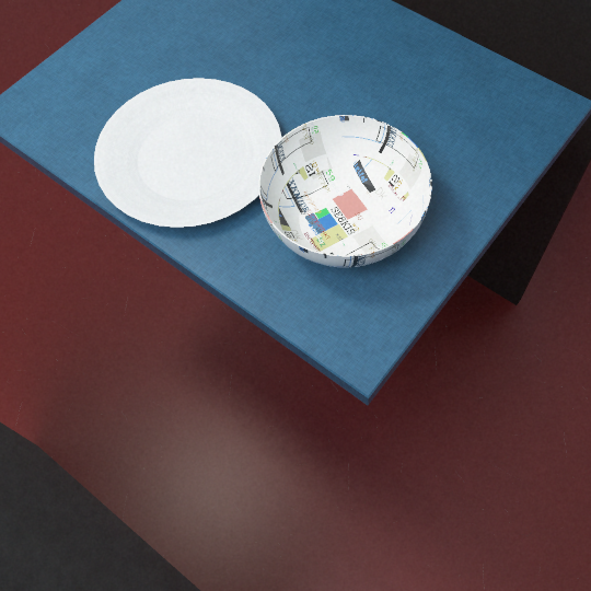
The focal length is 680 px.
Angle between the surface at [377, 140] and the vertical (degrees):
19
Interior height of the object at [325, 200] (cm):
7.7
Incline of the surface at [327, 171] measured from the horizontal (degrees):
41
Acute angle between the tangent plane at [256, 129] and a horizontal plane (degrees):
20
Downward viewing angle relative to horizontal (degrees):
63
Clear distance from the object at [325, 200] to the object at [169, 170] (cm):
2.1
